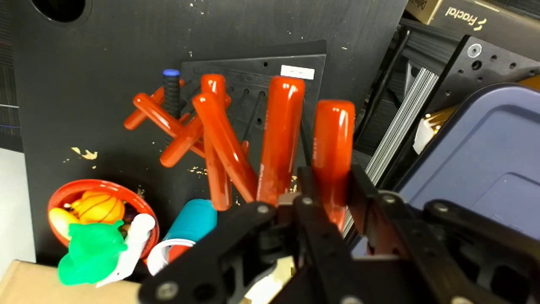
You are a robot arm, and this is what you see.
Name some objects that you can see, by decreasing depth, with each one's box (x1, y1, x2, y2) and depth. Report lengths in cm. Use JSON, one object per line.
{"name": "blue cup", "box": [163, 199, 217, 242], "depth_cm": 49.6}
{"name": "red bowl", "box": [47, 179, 159, 258], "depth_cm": 47.9}
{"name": "cardboard box", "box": [406, 0, 540, 61], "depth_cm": 47.5}
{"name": "yellow plastic toy", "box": [49, 208, 80, 240], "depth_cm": 47.4}
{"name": "orange toy basketball", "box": [71, 191, 125, 224], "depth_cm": 45.7}
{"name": "green plastic toy", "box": [58, 220, 127, 285], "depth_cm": 42.5}
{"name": "black metal bracket", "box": [181, 41, 327, 168], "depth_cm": 42.4}

